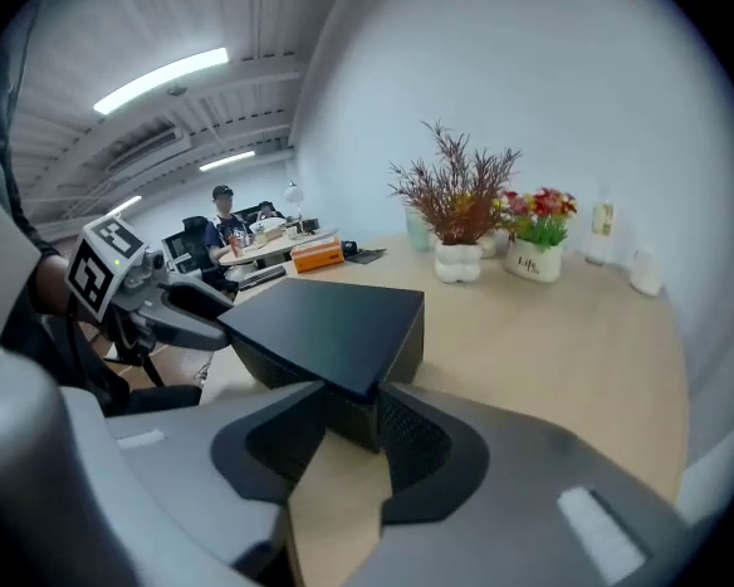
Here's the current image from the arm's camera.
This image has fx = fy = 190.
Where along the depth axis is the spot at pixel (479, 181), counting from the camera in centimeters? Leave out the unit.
26.5

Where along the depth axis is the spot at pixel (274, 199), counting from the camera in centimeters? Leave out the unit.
438.4

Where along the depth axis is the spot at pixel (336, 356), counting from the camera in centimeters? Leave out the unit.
12.4

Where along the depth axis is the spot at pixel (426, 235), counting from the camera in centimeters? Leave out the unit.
57.7

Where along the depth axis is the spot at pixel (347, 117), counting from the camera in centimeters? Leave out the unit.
142.3

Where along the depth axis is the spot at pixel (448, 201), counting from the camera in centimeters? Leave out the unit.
30.1

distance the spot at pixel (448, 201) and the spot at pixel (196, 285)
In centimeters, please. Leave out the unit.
40.7

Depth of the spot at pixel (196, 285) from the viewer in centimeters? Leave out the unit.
19.2

